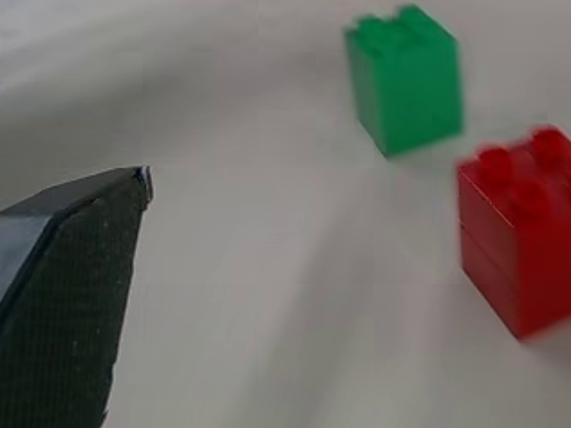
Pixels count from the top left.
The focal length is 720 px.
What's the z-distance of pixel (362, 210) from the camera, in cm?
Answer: 22.6 cm.
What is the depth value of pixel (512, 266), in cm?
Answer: 16.3 cm.
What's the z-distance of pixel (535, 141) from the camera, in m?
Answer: 0.171 m.
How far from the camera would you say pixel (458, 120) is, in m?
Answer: 0.243 m.
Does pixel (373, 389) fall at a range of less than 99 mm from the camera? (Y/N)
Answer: N.
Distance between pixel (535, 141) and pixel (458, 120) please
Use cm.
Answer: 7.3 cm.
